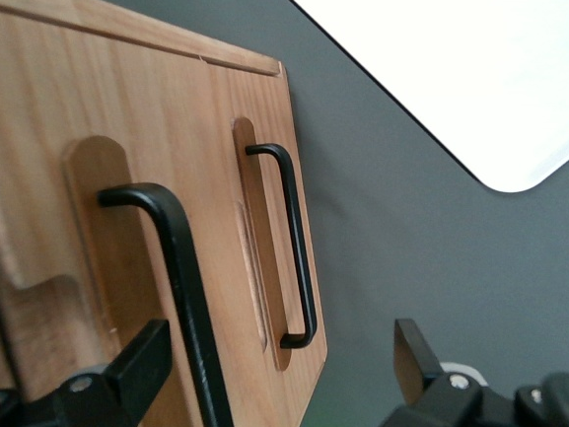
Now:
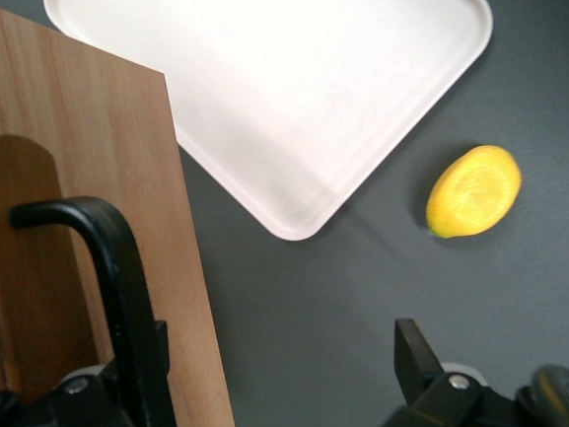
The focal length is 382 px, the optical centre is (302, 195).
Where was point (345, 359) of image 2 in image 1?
[541, 314]
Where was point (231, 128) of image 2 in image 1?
[446, 71]
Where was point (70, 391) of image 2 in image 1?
on the gripper
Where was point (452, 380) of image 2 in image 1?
on the gripper
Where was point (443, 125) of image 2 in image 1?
out of view
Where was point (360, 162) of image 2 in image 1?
out of view
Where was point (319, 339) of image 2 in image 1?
[514, 293]
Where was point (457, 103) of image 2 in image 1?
out of view
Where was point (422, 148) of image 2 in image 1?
out of view
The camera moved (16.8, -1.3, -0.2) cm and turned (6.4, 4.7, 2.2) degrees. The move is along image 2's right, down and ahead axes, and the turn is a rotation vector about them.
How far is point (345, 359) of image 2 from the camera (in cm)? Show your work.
Same point in image 1: (541, 314)
Lens distortion: small
With the camera's turn undone = (541, 314) rotated by (-6.4, -4.7, -2.2) degrees = (513, 347)
Disparity in x = 513 - 345 = 168 px
Pixels from centre = 513 - 302 = 211 px
Depth = (focal length * move right - pixels from centre * move ahead) / disparity = (382 * 16.8 - 211 * (-0.2)) / 168 = (6417.6 - (-42.2)) / 168 = 6459.8 / 168 = 38.5 cm
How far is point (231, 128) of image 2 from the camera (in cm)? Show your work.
Same point in image 1: (446, 71)
Lens distortion: small
With the camera's turn undone = (446, 71) rotated by (-6.4, -4.7, -2.2) degrees = (404, 115)
Disparity in x = 404 - 231 = 173 px
Pixels from centre = 404 - 302 = 102 px
Depth = (focal length * move right - pixels from centre * move ahead) / disparity = (382 * 16.8 - 102 * (-0.2)) / 173 = (6417.6 - (-20.4)) / 173 = 6438 / 173 = 37.2 cm
